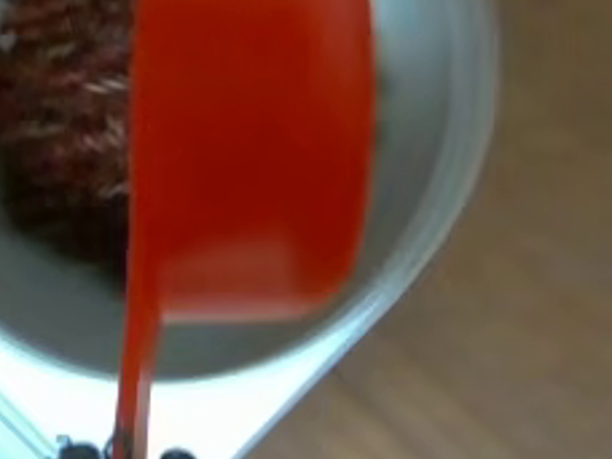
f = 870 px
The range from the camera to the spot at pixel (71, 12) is 19 cm.
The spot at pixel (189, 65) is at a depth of 10 cm.
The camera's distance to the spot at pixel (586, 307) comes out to 25 cm.
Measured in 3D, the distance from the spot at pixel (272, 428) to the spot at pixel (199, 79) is 17 cm.
